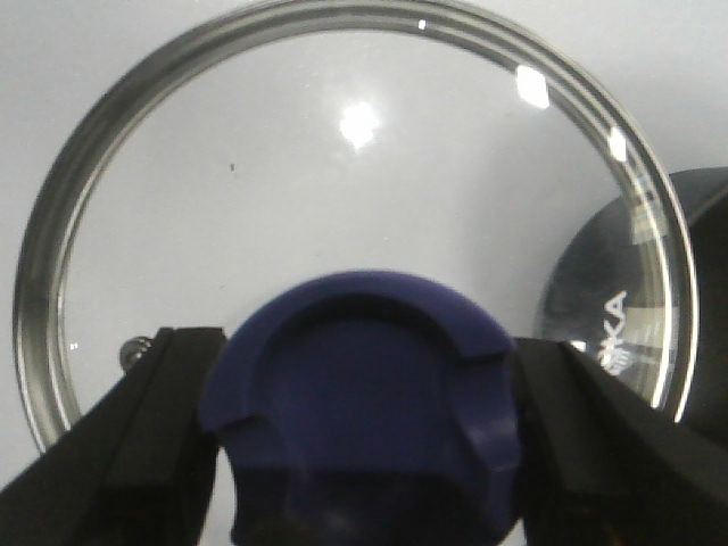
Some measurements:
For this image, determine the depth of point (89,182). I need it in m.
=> About 0.149 m.
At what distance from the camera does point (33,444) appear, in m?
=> About 0.277 m.
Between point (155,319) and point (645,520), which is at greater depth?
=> Point (155,319).
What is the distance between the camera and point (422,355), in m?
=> About 0.087 m.
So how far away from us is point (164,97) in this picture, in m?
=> About 0.152 m.
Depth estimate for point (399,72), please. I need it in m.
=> About 0.275 m.
